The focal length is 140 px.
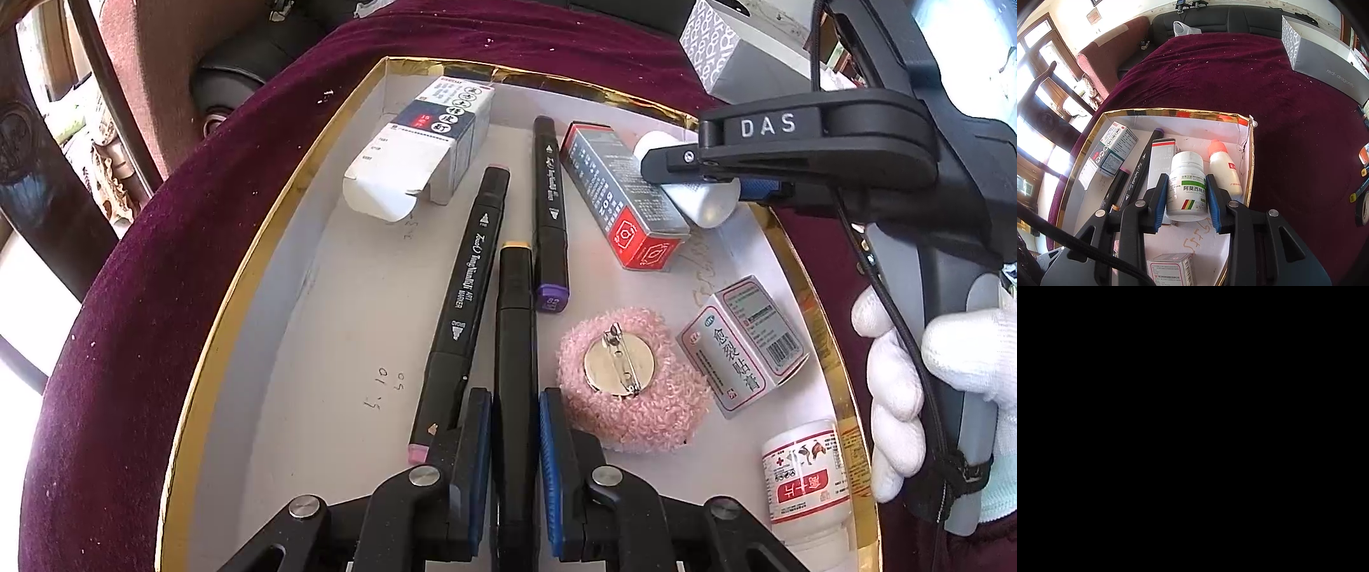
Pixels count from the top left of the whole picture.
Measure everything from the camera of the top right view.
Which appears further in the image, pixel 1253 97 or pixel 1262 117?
pixel 1253 97

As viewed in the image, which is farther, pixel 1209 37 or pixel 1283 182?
pixel 1209 37

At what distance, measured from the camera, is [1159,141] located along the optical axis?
15.5 cm

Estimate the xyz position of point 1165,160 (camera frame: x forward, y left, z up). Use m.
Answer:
(0.140, 0.022, -0.016)

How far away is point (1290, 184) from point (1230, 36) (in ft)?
1.615

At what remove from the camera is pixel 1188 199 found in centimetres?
9.0

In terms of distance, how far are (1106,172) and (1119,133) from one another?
0.058 m

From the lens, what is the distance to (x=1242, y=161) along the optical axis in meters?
0.144

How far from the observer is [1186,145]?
0.574 feet

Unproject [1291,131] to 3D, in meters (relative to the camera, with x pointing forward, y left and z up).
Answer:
(0.146, -0.146, 0.018)

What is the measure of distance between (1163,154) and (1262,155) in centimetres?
11.5

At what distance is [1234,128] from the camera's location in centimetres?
14.5

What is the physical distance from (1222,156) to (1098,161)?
156mm

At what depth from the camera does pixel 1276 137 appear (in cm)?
14.9

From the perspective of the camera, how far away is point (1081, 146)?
0.227 m

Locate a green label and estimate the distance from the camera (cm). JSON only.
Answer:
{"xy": [1186, 183], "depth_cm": 9.9}

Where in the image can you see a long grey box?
(1325, 57)

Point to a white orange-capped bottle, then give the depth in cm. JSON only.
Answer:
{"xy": [1225, 169], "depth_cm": 12.1}

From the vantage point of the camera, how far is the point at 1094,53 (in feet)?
2.417

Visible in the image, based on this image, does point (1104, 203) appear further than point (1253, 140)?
Yes
